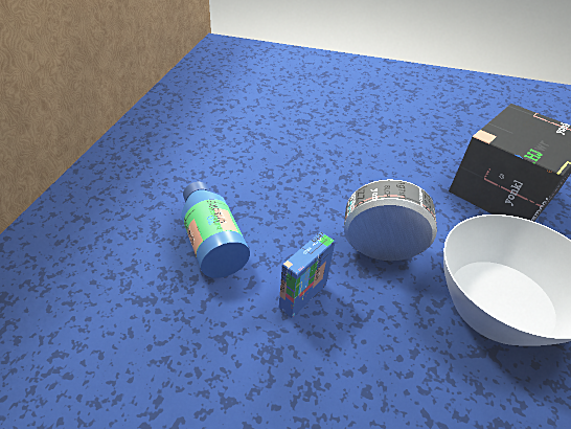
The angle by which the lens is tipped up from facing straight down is 45 deg.
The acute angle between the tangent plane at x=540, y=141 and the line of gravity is 90 deg.
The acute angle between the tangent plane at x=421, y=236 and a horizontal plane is 90 deg.
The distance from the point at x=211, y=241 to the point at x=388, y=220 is 165 millimetres.
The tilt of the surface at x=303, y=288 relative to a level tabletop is 90 deg.
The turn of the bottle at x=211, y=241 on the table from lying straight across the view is 66 deg.
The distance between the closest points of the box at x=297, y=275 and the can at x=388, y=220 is 41 millimetres.
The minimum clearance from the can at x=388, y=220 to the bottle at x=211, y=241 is 96 millimetres.
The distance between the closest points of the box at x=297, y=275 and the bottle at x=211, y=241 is 51 millimetres.
